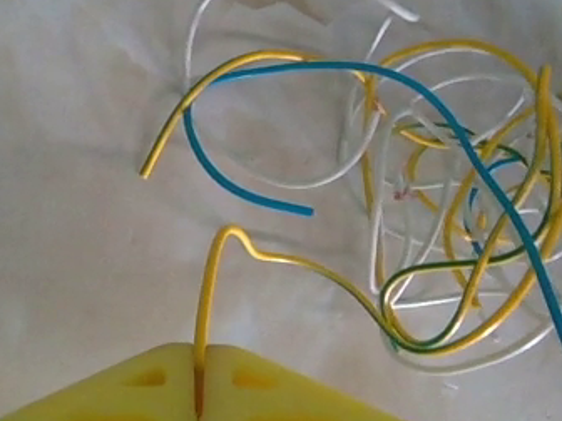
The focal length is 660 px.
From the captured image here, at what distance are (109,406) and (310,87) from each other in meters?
0.125

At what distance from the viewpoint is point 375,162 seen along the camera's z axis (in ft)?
0.652

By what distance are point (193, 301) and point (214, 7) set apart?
72 millimetres

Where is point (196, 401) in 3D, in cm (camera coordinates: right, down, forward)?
(-1.0, 2.2, 7.7)

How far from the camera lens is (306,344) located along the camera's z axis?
0.578ft

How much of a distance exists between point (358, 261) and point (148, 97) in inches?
3.11

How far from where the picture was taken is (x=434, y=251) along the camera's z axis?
0.214m

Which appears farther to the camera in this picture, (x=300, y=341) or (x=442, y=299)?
(x=442, y=299)

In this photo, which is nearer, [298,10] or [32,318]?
[32,318]

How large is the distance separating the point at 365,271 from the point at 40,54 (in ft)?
0.356

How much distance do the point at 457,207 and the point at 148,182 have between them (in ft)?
0.345

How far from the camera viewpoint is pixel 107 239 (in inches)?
5.44

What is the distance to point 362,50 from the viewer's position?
198 mm

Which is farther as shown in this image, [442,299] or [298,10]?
[442,299]

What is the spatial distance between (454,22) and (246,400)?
0.616 ft

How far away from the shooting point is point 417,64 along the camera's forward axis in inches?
8.51

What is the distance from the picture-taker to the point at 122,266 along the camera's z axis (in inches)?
5.53

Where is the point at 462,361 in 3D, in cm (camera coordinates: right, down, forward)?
(5.6, 4.7, 22.2)

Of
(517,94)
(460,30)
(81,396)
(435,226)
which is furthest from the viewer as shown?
(517,94)

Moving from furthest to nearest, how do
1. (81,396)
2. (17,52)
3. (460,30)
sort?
(460,30)
(17,52)
(81,396)

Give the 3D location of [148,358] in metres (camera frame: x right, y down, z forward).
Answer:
(-0.017, 0.019, 0.087)

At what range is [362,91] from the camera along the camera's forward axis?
0.197 metres

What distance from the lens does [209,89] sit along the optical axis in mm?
158
